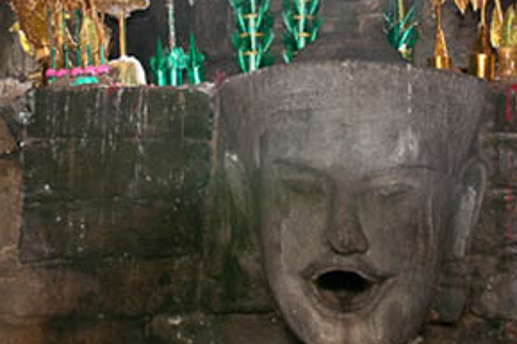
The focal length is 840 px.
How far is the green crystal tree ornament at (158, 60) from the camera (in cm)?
386.4
